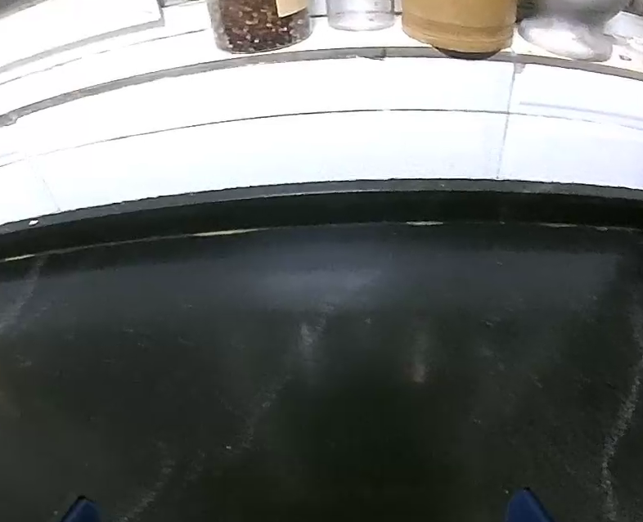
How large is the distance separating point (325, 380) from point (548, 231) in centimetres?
27.1

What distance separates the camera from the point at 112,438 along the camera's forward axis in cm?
34.3

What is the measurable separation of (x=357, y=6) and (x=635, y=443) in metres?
0.41

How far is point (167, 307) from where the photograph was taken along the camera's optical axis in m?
0.43

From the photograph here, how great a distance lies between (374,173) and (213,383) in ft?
0.78

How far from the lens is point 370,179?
1.535ft

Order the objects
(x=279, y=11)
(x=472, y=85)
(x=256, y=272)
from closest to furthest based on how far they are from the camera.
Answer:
(x=279, y=11)
(x=472, y=85)
(x=256, y=272)

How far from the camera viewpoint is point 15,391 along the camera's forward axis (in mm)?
380

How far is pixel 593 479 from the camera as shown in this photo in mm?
292

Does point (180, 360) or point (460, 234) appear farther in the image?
point (460, 234)

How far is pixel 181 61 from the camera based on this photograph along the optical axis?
0.40m

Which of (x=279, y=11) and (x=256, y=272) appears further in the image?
(x=256, y=272)

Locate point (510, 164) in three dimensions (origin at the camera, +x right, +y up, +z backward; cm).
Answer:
(17.5, 9.6, -44.7)

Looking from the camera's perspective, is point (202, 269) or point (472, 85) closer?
point (472, 85)

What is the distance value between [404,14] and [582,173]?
0.744 ft

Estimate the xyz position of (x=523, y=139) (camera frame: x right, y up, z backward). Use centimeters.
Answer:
(18.2, 11.7, -42.7)

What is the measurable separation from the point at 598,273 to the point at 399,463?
0.879ft

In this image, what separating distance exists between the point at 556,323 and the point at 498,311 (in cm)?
5.2

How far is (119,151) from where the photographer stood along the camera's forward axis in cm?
44.2

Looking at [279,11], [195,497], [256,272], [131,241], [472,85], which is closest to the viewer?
[195,497]

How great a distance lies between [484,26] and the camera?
35.0 cm

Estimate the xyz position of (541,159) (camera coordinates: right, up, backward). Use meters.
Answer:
(0.205, 0.103, -0.441)

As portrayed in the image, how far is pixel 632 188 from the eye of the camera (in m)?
0.45
